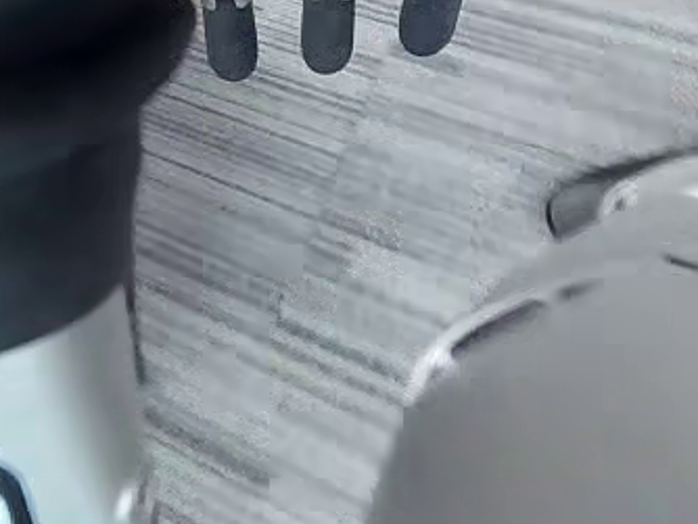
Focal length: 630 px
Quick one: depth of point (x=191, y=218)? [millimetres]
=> 602mm
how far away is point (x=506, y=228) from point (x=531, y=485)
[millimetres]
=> 477mm
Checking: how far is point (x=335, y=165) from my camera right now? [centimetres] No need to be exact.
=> 58cm
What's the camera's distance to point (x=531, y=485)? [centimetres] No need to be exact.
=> 9cm
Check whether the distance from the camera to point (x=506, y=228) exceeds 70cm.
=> no
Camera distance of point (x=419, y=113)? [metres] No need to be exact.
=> 0.57m
